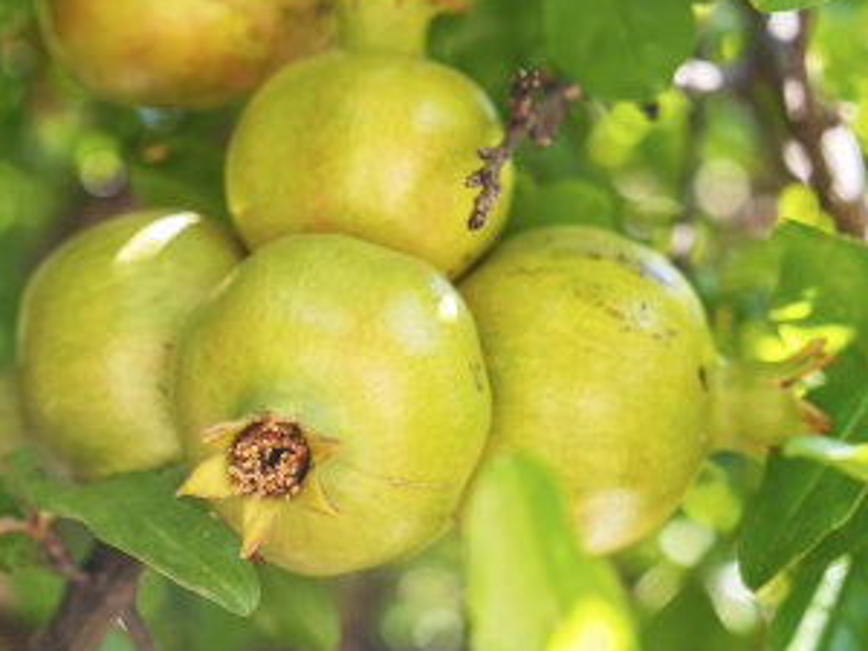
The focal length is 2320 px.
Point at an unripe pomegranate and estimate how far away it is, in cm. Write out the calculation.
Position in the image: (614, 377)
Endpoints: (490, 256), (701, 461)
Apparent size = sqrt((701 - 490)^2 + (461 - 256)^2) = 294 px
Physical size ≈ 6.0 cm
Depth = focal length * physical size / apparent size = 2320 * 6.0 / 294 = 47.3 cm
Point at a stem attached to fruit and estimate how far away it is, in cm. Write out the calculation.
Position in the image: (519, 128)
Endpoints: (467, 224), (554, 79)
Apparent size = sqrt((554 - 467)^2 + (224 - 79)^2) = 169 px
Physical size ≈ 3.5 cm
Depth = focal length * physical size / apparent size = 2320 * 3.5 / 169 = 48.0 cm
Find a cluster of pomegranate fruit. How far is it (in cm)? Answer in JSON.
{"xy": [325, 224], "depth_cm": 48.2}
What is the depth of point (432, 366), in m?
0.449
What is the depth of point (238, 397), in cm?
45.0
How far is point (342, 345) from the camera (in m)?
0.445
